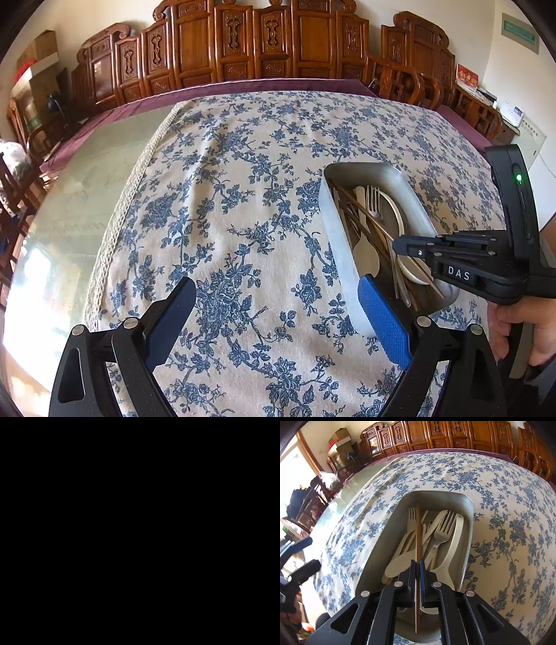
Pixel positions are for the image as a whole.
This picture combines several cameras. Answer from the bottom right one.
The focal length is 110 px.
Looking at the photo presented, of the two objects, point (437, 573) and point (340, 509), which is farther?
point (340, 509)

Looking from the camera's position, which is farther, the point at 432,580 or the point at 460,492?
the point at 460,492

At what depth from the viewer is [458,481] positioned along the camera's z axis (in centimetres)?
25.3

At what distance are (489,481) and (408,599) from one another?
1.109 feet

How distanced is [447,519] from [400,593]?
0.485 feet

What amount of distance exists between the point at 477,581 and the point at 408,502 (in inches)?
7.00

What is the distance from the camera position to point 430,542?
17.9cm

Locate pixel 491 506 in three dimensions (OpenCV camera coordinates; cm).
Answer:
(16.3, -6.8, 18.4)

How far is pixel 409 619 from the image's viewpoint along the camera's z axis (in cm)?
12.4

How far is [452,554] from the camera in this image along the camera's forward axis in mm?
144

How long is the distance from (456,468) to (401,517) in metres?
0.28

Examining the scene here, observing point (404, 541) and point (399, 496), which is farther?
point (399, 496)

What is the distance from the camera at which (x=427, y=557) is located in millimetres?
167

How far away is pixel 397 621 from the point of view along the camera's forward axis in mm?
126

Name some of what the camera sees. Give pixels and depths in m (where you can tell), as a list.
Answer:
- brown chopstick [417, 531]
- cream fork [411, 519]: 0.204 m
- cream ladle [454, 545]: 0.149 m
- metal fork [443, 531]: 0.176 m
- metal tray [468, 531]

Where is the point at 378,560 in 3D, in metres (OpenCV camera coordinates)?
(-0.059, 0.036, 0.150)

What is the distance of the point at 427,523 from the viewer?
20.0 cm

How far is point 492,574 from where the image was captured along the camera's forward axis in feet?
0.41
